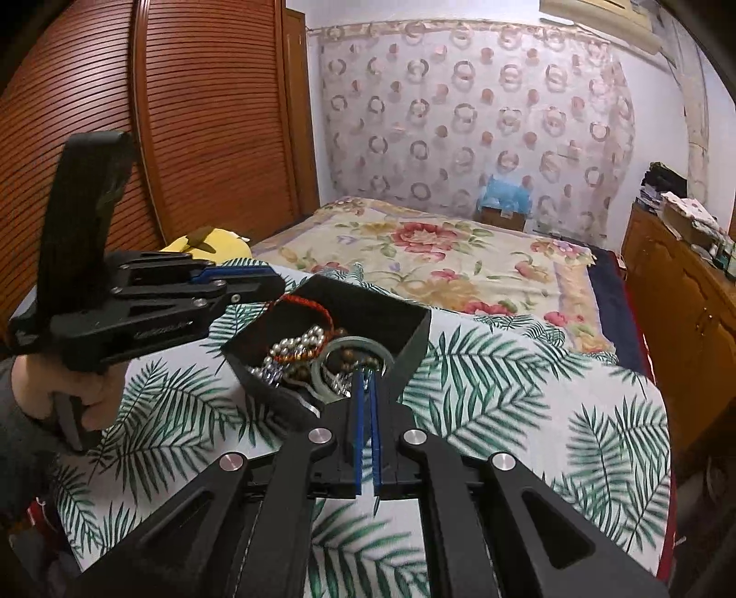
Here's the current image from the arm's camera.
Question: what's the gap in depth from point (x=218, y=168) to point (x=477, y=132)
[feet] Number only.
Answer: 2.2

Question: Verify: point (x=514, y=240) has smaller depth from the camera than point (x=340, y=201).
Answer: Yes.

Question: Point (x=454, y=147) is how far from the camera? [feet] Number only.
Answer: 5.5

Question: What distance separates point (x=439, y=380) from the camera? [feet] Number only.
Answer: 0.8

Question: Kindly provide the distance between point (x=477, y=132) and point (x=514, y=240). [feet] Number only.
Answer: 3.3

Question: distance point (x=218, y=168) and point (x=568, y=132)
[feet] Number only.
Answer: 6.5

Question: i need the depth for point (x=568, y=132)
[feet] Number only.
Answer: 4.0

